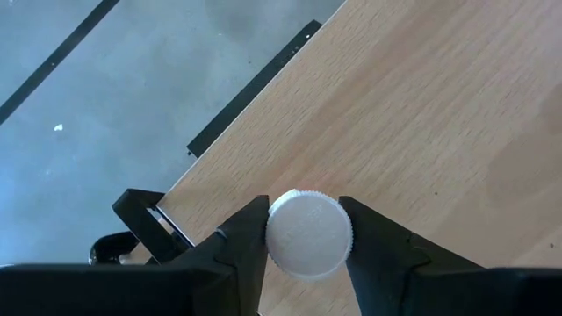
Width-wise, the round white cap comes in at 26 mm.
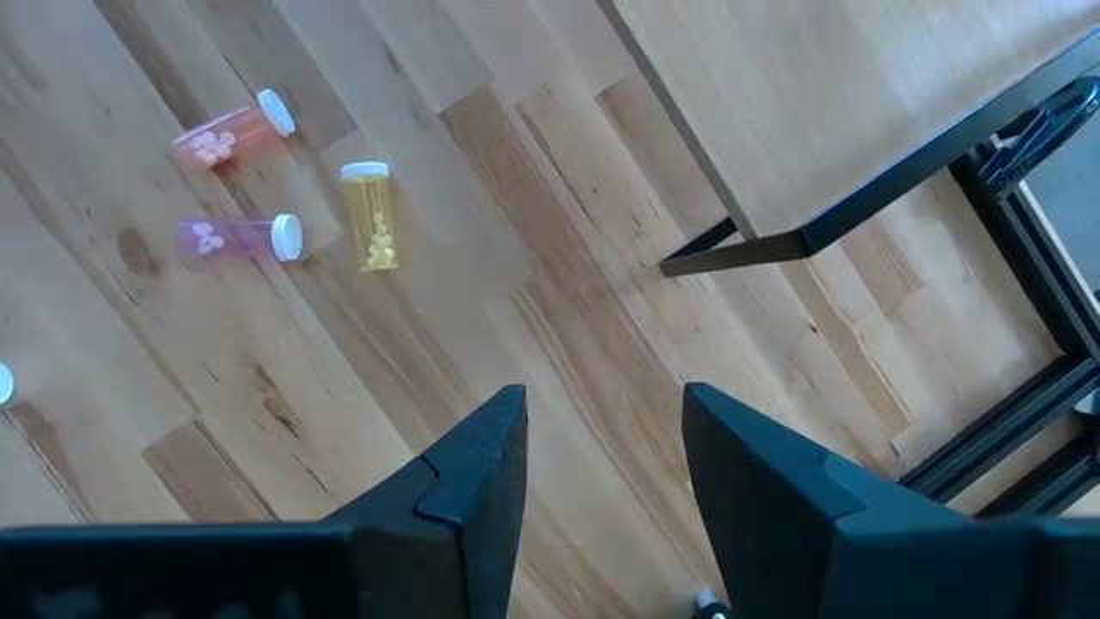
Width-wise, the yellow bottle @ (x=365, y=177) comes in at 26 mm.
